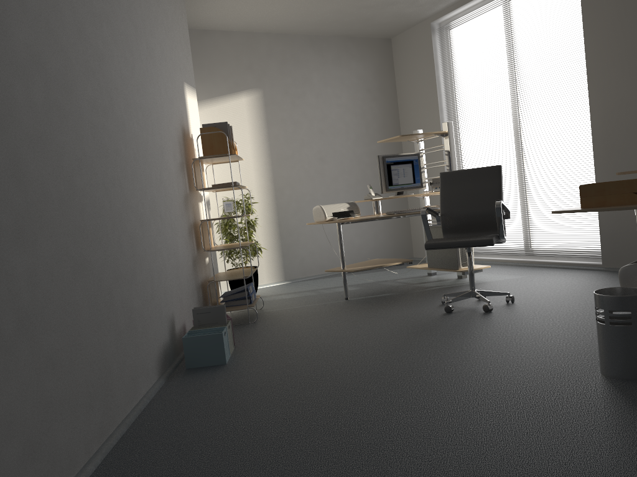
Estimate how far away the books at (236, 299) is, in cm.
476.2
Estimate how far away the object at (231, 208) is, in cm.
471.8
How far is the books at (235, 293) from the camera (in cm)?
475.9
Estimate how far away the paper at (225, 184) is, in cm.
481.0
